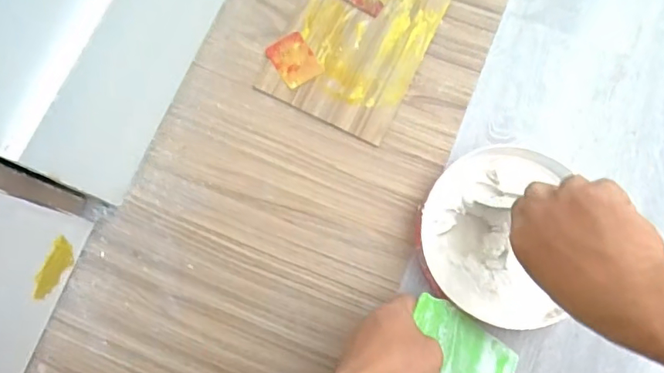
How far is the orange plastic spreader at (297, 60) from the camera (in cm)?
56.5
